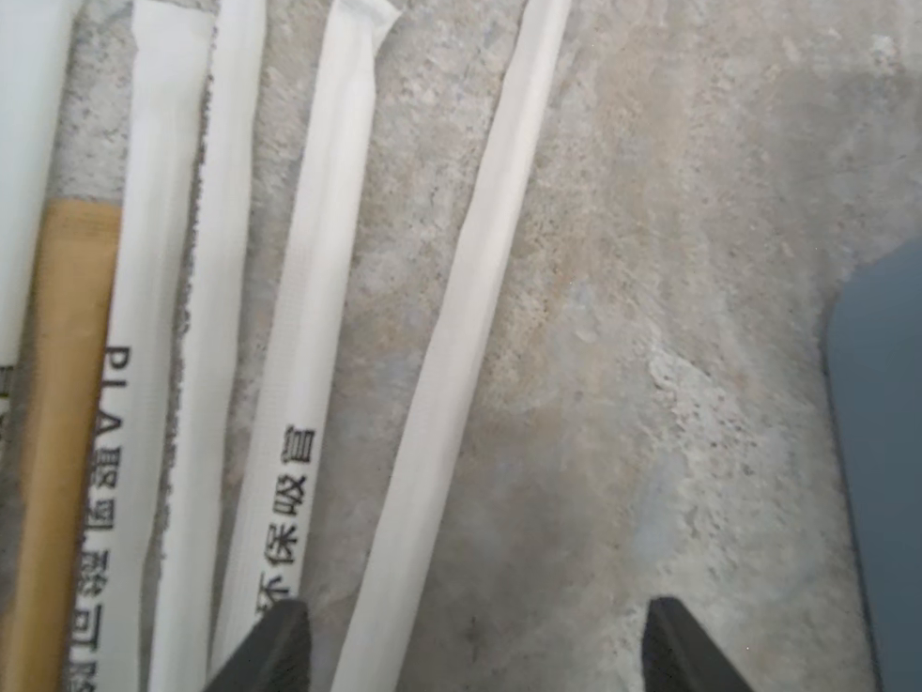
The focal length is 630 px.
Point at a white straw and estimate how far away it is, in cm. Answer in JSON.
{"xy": [271, 530], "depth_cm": 11.0}
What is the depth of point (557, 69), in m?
0.13
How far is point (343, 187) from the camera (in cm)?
12.0
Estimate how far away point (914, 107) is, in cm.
14.4
